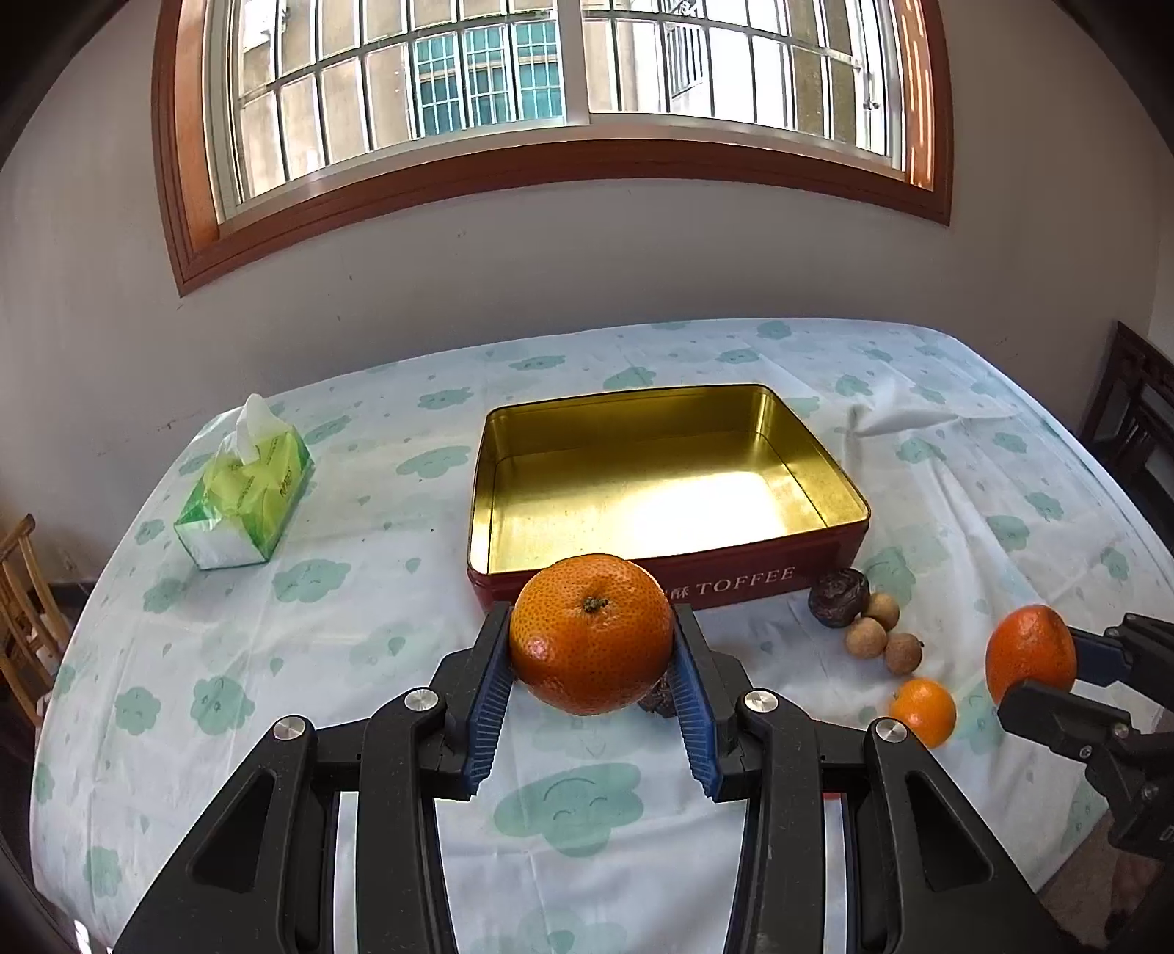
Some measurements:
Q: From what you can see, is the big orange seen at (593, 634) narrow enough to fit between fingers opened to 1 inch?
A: No
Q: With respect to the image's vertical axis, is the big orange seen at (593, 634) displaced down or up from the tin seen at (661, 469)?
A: Down
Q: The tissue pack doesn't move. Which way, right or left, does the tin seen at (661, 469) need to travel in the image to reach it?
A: Left
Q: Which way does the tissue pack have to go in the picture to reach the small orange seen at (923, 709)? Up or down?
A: Down
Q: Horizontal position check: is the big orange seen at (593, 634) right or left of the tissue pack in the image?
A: Right
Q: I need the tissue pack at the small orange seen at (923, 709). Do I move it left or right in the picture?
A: Right
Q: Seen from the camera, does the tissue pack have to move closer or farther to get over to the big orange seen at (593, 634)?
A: Closer
